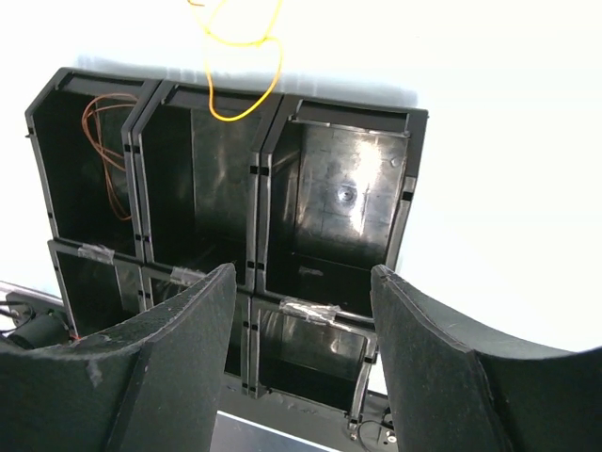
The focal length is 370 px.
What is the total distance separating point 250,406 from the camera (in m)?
0.53

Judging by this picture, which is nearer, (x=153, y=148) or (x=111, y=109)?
(x=153, y=148)

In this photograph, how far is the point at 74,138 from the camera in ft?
1.29

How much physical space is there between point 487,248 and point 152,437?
0.34 meters

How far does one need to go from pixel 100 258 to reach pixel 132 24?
23.9 cm

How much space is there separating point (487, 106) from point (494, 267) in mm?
152

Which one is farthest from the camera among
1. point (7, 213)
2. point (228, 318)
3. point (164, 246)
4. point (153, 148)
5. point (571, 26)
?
point (7, 213)

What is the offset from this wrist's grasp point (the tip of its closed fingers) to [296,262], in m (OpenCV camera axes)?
(-0.008, 0.019, 0.242)

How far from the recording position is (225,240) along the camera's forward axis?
0.42 meters

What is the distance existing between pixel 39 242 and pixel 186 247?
287mm

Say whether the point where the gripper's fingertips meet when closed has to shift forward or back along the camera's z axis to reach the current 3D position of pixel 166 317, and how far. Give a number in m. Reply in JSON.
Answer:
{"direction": "back", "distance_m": 0.059}

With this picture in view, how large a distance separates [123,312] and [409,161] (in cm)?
45.8

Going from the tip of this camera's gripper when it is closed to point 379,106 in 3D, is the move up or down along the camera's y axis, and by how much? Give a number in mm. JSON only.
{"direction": "up", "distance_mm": 115}

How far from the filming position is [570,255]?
13.01 inches

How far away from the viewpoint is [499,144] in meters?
0.31

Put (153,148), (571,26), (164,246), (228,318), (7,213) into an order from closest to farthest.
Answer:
(228,318)
(571,26)
(153,148)
(164,246)
(7,213)

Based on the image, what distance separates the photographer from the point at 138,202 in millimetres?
346

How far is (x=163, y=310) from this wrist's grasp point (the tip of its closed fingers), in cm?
6.5

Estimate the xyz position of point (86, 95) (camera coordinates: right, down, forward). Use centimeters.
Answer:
(-21.5, -13.0, 35.7)

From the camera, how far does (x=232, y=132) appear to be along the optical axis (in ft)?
1.23

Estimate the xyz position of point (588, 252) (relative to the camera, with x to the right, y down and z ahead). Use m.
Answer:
(0.253, 0.022, 0.325)

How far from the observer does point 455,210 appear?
0.34m

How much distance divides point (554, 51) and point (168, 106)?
0.32 m

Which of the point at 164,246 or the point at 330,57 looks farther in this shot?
the point at 164,246

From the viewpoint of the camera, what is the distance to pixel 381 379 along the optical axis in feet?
1.47

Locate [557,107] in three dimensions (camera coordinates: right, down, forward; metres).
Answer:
(0.201, -0.097, 0.290)

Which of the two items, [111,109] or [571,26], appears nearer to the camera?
[571,26]
